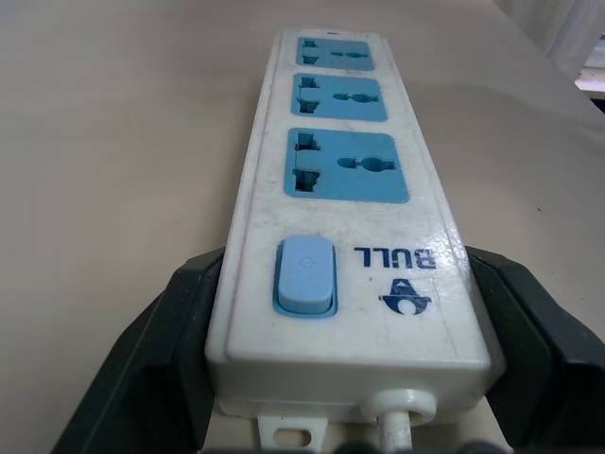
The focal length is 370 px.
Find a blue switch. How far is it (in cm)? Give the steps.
Location: (305, 276)
Opposite edges: (276, 275), (335, 275)
Size in pixels = 335 - 276 = 59 px
Real size ≈ 1.2 cm
Depth = focal length * real size / size in pixels = 370 * 1.2 / 59 = 7.5 cm
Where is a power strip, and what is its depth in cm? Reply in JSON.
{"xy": [350, 317], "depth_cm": 7.2}
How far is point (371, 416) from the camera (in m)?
0.076
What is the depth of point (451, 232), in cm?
9.1
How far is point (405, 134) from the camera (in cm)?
12.5
